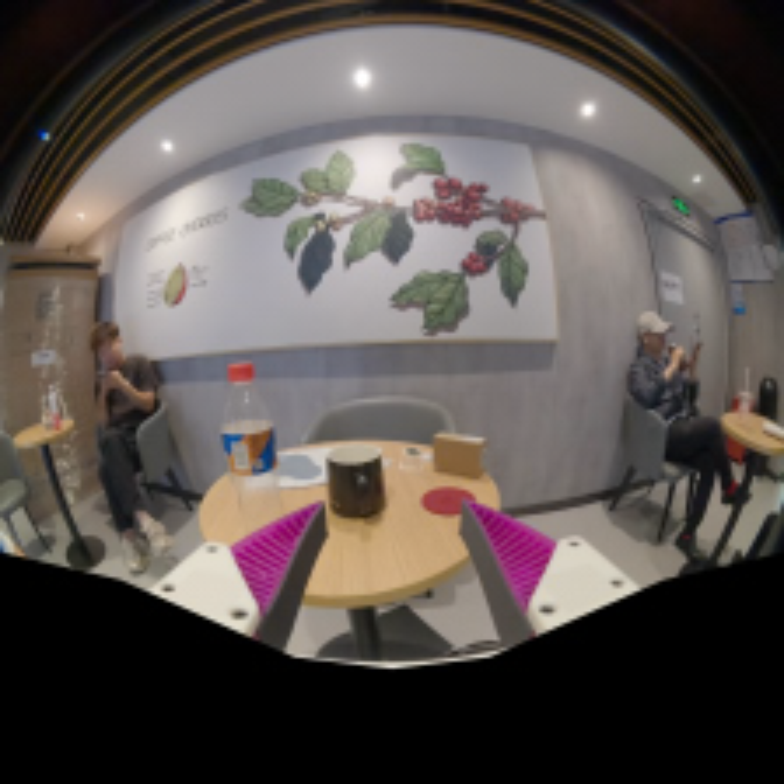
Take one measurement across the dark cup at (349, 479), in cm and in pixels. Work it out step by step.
True size ≈ 8.0 cm
Opposite edges: (330, 479), (383, 479)
Size in the image = 383 - 330 = 53 px
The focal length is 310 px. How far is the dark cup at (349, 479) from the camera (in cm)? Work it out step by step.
Distance = focal length * true size / size in the image = 310 * 8.0 / 53 = 46.8 cm
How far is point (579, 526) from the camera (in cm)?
141.1
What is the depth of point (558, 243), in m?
1.353
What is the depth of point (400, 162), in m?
1.300
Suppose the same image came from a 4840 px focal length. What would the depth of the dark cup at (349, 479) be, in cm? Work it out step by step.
Distance = focal length * true size / size in the image = 4840 * 8.0 / 53 = 730.6 cm
